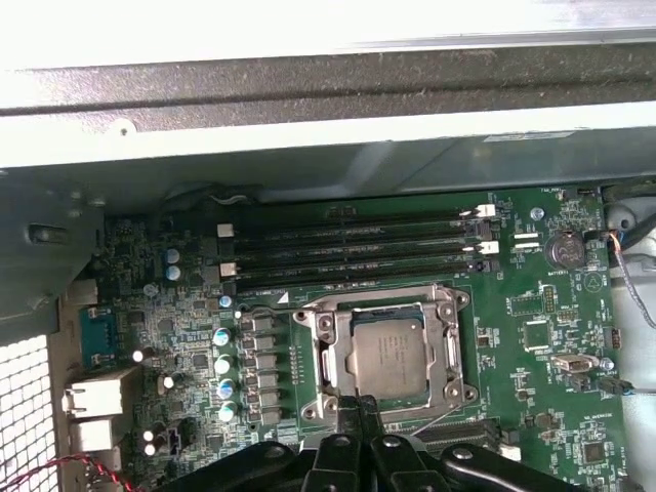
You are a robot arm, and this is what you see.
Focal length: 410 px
Question: Tell me the coordinates of the chip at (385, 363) in the camera's frame of reference, where the axes are x right, y forward, z up, in m.
Answer: 0.032, 0.225, -0.062

